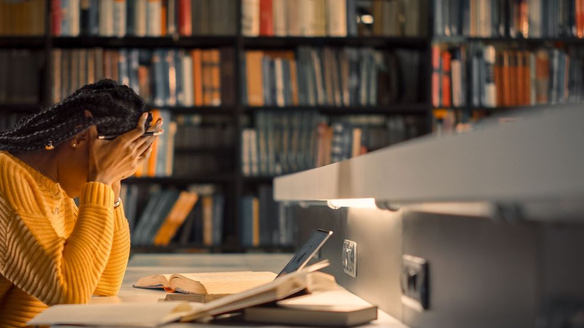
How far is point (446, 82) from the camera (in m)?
3.04
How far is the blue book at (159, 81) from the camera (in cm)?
299.6
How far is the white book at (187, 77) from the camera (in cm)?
300.2
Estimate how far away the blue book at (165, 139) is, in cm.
301.2
